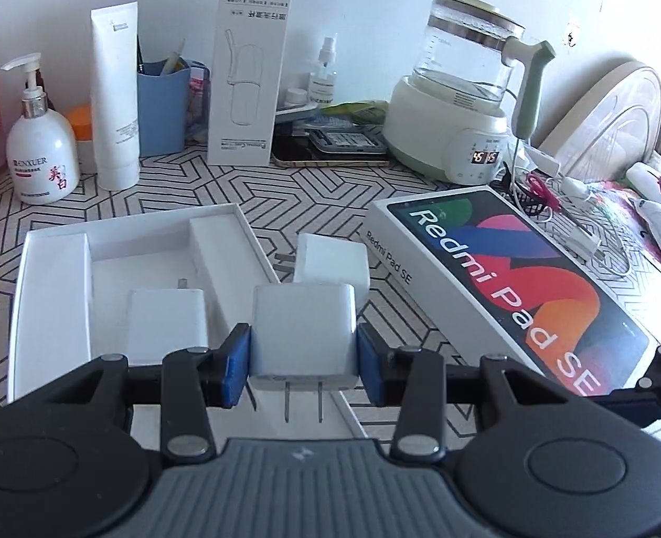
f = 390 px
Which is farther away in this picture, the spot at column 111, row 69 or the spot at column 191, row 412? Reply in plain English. Of the spot at column 111, row 69 and the spot at column 191, row 412, the one with the larger depth is the spot at column 111, row 69.
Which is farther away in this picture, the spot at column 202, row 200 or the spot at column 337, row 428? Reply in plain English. Of the spot at column 202, row 200 and the spot at column 337, row 428, the one with the larger depth is the spot at column 202, row 200.
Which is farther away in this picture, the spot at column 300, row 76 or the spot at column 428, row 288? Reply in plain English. Of the spot at column 300, row 76 and the spot at column 428, row 288, the one with the larger depth is the spot at column 300, row 76.
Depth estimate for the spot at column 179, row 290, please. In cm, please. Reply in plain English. In camera coordinates, the spot at column 179, row 290 has a depth of 23.1 cm.
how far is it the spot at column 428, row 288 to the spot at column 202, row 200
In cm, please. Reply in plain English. A straight line from the spot at column 428, row 288 to the spot at column 202, row 200 would be 22.3 cm long.
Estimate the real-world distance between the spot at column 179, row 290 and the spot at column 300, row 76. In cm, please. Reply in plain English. The spot at column 179, row 290 and the spot at column 300, row 76 are 38.8 cm apart.
